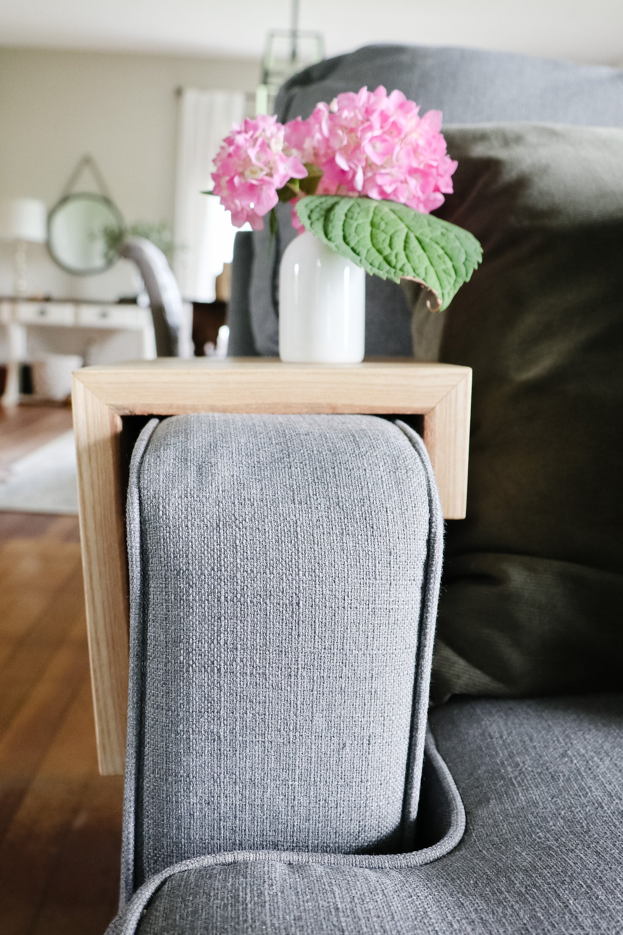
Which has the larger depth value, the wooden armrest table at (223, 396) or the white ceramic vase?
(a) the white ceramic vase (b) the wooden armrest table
a
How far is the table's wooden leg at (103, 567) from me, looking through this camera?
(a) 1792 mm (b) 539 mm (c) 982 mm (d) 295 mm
b
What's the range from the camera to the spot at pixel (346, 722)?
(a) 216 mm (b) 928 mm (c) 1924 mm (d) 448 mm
d
